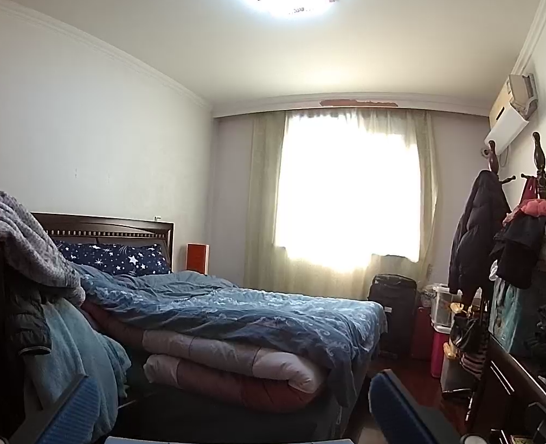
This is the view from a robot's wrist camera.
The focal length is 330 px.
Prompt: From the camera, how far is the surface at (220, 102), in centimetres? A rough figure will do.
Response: Maybe 399 cm.

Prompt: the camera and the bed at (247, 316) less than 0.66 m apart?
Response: No.

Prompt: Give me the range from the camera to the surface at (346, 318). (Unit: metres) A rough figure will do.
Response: The camera is 1.08 m from the surface at (346, 318).

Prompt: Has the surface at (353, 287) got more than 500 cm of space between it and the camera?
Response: No.

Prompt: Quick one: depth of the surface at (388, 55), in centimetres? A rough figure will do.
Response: 250 cm from the camera.

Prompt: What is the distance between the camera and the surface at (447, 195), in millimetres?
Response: The surface at (447, 195) sits about 3085 mm away.

